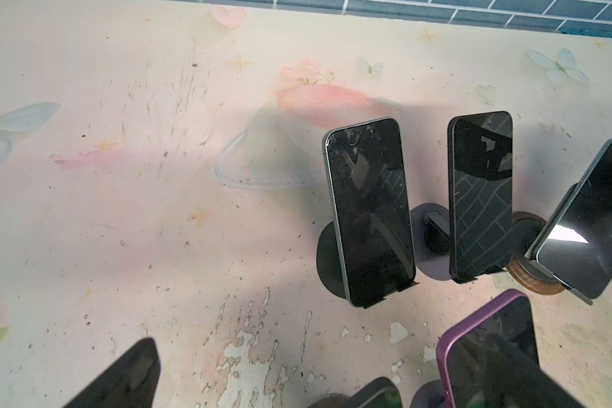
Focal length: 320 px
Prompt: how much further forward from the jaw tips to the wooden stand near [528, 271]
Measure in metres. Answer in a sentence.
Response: The approach-axis offset between the TCP and the wooden stand near [528, 271] is 0.223 m.

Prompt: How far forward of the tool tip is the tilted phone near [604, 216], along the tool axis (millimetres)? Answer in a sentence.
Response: The gripper's remaining advance to be level with the tilted phone near [604, 216] is 206 mm.

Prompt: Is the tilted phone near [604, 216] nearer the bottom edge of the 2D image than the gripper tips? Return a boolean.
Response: False.

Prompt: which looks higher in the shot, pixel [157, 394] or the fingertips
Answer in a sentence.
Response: In the shot, the fingertips appear higher than pixel [157, 394].

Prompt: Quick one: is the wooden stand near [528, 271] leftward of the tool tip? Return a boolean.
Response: False

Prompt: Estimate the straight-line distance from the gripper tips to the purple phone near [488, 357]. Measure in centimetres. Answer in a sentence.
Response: Measured at the fingertips, my distance to the purple phone near [488, 357] is 4.7 cm.

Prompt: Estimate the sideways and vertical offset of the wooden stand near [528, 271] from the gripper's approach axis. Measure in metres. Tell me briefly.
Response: Move the gripper 0.253 m right and 0.191 m down.

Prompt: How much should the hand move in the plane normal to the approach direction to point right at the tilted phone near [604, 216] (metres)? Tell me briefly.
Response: It's 0.294 m right and 0.105 m down.

